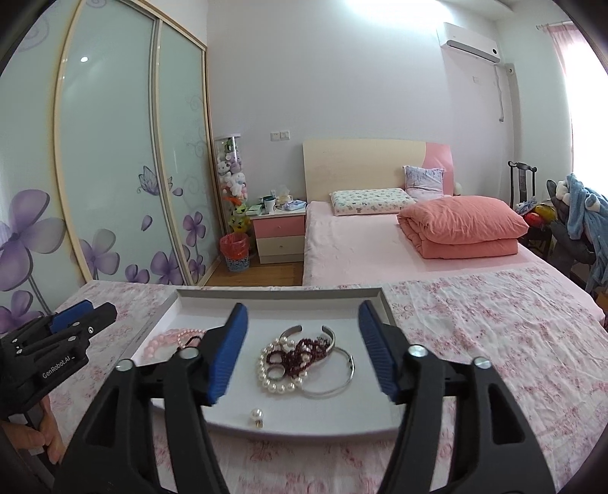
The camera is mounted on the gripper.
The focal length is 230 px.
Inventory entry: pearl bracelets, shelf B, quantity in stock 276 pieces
### Is the spot at pixel (490, 144) more distant from the camera than 0.9 m?
Yes

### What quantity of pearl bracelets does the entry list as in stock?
276 pieces

### What's the depth of the spot at pixel (162, 257) in this frame? Use m. Reply in plain English.
The camera is 1.35 m from the spot at pixel (162, 257).

### What is the distance between the camera and the silver cuff @ (327, 331)? Use m. Reply in plain English.
Its depth is about 0.28 m.

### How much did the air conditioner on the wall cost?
The photo doesn't show what the air conditioner cost, so I can't tell.

### State how much farther from the camera the spot at pixel (468, 160) is than the point @ (256, 414). Use m. Reply in plain English.
1.78 m farther.

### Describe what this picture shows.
A black gripper with blue pads reaches toward a white tray of jewelry on a floral cloth, in a bedroom with a pink bed and a flower-patterned wardrobe.

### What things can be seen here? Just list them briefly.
Tray, jewelry, gripper, bed, pillows, folded quilt, nightstand, wardrobe, air conditioner

